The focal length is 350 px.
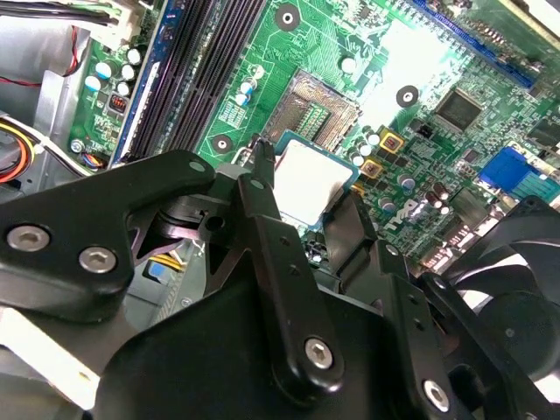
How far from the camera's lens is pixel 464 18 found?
0.453ft

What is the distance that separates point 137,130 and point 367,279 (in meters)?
0.140

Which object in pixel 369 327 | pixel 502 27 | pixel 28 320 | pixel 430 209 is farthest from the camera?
pixel 430 209

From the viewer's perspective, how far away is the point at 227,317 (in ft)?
0.230

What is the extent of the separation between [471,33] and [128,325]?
17.7 centimetres

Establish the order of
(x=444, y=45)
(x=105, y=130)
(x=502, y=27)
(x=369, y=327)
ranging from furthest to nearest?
1. (x=105, y=130)
2. (x=444, y=45)
3. (x=502, y=27)
4. (x=369, y=327)

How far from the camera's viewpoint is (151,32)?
0.563 feet

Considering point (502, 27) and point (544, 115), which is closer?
point (502, 27)

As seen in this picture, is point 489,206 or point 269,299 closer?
point 269,299

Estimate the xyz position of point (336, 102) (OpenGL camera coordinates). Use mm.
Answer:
(31, 56, -187)

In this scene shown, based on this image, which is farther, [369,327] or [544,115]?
[544,115]

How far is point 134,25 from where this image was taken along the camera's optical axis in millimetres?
158

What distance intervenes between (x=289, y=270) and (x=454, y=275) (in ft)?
0.453

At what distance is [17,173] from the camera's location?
0.179 metres

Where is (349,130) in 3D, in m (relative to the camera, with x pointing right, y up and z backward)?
(0.039, 0.043, -0.193)

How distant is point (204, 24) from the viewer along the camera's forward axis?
16.6cm

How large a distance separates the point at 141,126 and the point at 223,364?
0.509 ft

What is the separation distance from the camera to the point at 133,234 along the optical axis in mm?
89

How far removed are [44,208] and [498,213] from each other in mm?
213

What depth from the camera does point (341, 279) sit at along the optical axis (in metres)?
0.133

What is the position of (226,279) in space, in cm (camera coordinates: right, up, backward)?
(-1.5, -2.1, -9.9)

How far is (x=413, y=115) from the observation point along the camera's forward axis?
0.191m

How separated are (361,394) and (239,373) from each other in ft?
0.087
